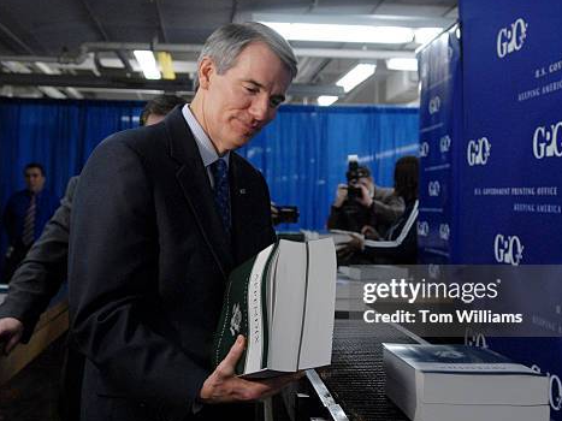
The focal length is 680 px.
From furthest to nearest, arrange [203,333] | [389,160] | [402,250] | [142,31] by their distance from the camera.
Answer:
1. [389,160]
2. [142,31]
3. [402,250]
4. [203,333]

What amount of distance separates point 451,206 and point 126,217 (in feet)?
7.42

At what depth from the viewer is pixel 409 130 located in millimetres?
8630

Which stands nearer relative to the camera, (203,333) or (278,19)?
(203,333)

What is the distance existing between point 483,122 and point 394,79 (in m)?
8.04

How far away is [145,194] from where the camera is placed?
106 cm

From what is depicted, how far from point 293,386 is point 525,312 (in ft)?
2.38

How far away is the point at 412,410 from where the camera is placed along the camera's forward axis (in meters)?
1.03

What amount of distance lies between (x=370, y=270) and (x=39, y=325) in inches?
47.4

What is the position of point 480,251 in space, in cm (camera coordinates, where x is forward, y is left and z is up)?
(211, -62, -13)

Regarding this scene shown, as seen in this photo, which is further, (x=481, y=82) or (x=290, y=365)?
(x=481, y=82)

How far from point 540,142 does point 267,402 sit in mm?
1070

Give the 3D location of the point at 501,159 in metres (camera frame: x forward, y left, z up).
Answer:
(1.97, -0.64, 0.15)

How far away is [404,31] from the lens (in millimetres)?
5851

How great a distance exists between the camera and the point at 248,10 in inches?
215

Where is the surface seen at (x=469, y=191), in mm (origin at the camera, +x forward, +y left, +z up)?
(2202, -609, 60)

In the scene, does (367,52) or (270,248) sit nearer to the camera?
(270,248)

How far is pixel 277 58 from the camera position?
112 cm

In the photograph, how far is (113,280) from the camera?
1014 mm

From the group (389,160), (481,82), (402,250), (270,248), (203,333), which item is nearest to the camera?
(270,248)

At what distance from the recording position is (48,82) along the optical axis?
291 inches

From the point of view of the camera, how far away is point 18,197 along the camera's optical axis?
732cm

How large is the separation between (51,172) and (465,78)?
6.75m
